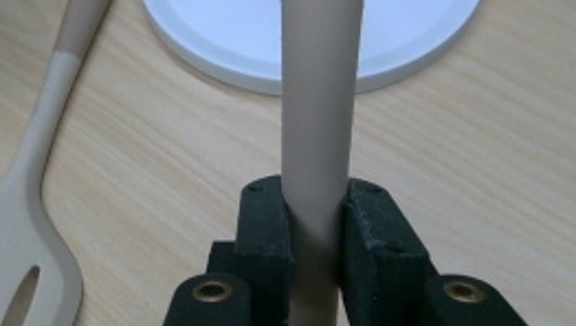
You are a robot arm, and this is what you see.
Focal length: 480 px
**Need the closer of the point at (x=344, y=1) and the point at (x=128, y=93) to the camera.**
The point at (x=344, y=1).

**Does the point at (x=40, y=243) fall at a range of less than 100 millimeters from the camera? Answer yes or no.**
No.

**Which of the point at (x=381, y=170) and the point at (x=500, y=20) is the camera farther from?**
The point at (x=500, y=20).

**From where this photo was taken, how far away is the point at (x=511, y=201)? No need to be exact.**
Approximately 224 millimeters.

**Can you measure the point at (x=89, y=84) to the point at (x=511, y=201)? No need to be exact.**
Approximately 224 millimeters.

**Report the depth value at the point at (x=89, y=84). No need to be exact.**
Approximately 260 millimeters.

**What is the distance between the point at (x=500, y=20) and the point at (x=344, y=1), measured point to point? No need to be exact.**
Approximately 247 millimeters.

